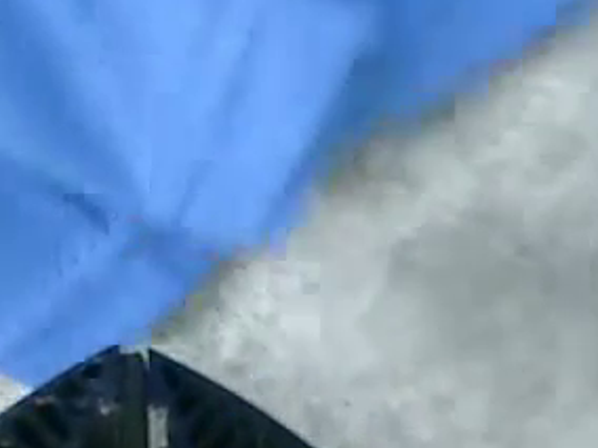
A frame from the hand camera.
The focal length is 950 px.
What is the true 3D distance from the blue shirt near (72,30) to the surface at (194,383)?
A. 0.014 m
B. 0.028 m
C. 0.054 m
C
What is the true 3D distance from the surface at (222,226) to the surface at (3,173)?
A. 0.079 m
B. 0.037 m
B
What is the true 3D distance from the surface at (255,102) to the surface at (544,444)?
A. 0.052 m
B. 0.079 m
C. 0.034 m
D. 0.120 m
B
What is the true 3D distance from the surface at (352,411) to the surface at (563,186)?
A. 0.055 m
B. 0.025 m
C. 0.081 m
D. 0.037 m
A
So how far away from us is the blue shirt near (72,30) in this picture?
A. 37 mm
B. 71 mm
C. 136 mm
C
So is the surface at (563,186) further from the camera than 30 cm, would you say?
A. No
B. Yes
A
